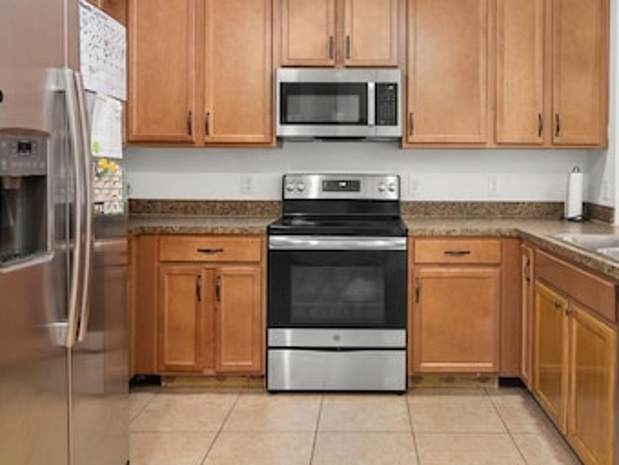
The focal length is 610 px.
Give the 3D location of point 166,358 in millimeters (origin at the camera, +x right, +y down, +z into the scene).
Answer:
(-771, 679, 3480)

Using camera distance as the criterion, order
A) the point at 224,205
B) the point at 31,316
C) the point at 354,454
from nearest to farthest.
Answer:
the point at 31,316 < the point at 354,454 < the point at 224,205

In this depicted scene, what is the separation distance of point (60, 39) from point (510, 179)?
281 centimetres

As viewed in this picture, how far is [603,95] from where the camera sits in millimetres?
3328

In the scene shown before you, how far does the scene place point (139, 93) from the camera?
11.7 ft

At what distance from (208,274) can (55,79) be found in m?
1.77

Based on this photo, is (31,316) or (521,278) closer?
(31,316)

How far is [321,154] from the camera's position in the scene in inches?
151

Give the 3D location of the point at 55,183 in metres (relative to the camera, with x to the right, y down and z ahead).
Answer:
(-0.72, -0.15, 1.81)

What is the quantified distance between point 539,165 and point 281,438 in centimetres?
227

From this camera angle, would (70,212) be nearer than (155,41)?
Yes

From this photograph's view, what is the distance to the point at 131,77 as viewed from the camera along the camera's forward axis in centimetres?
358

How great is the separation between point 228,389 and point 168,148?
152 centimetres

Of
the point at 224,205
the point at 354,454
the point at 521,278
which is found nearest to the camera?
the point at 354,454

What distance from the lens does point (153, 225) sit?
3448 mm

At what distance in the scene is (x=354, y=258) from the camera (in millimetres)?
3276

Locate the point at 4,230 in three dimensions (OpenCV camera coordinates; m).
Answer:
(-0.78, -0.01, 1.66)

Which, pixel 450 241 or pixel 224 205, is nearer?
pixel 450 241

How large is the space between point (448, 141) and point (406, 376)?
4.44ft

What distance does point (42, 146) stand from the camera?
175 cm

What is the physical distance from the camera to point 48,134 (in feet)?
5.78

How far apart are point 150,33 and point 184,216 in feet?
3.67

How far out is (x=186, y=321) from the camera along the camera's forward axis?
136 inches
